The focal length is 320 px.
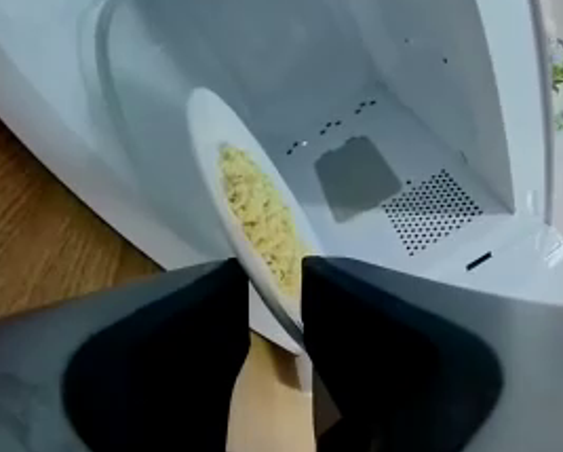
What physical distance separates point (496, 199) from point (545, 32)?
0.134m

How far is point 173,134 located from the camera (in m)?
0.173

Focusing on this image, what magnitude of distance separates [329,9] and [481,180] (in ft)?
0.797

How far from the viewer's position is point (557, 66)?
10.21 inches

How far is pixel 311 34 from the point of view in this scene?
320 millimetres

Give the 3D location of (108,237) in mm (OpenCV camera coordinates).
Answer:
(-100, 12, 180)

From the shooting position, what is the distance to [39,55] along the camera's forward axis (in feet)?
0.346

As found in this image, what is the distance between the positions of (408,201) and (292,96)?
0.650ft

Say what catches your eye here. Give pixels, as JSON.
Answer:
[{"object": "plate", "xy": [211, 176]}, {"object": "food", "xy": [258, 210]}]

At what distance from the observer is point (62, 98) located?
11.9cm

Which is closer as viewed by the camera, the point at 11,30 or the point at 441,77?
the point at 11,30

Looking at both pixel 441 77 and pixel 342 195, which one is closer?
pixel 441 77

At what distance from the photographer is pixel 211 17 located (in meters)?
0.286

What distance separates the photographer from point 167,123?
0.169m

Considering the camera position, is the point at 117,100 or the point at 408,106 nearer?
the point at 117,100

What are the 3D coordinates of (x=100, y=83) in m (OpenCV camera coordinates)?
(-0.089, -0.063, 0.130)

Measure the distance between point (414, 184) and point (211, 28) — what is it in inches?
10.41

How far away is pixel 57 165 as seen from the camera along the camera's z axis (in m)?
0.133
